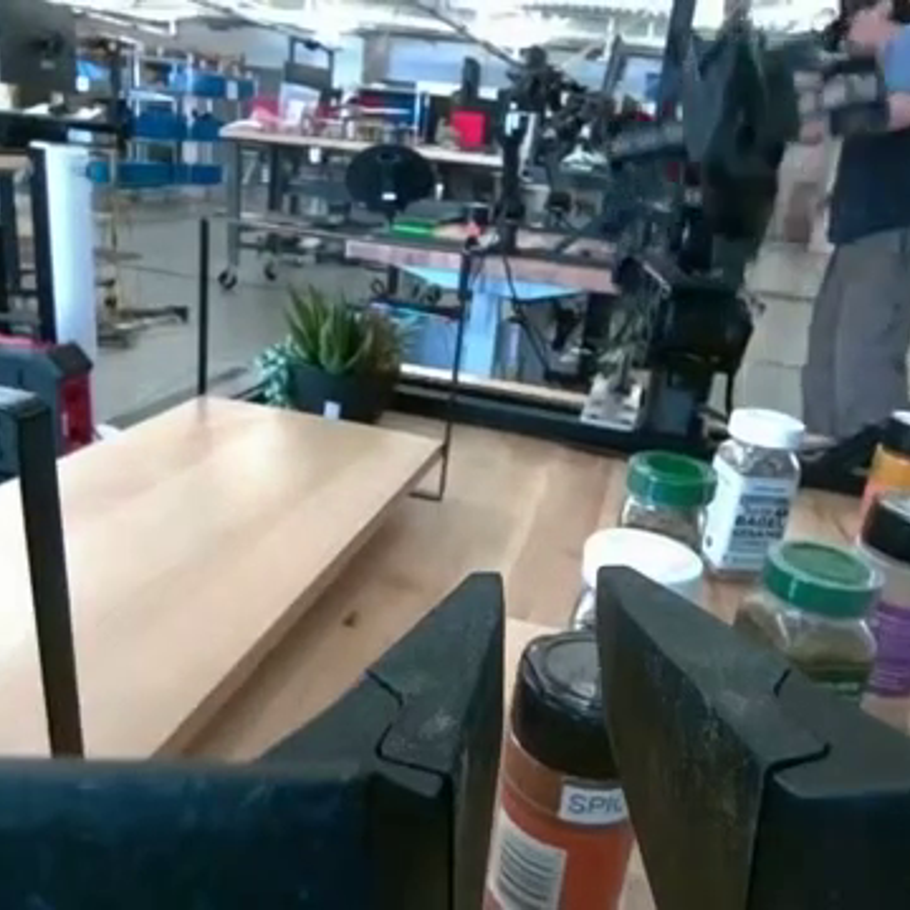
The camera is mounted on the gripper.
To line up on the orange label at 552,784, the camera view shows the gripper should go down.
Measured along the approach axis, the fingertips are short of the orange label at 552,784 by 8.8 cm.
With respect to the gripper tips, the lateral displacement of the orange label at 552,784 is 1.4 cm to the right.
